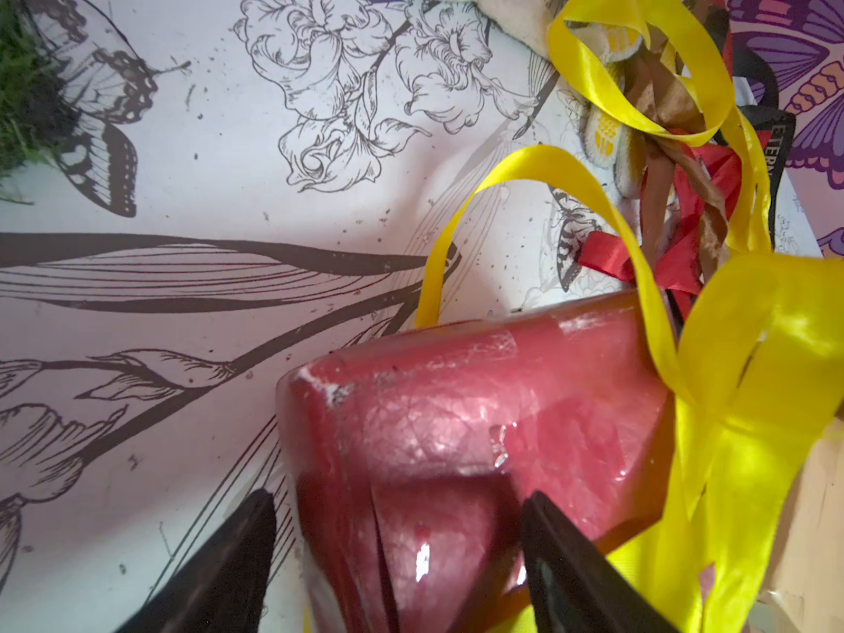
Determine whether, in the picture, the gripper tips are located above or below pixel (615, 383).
Below
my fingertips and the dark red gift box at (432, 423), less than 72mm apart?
Yes
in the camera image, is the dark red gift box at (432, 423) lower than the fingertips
No
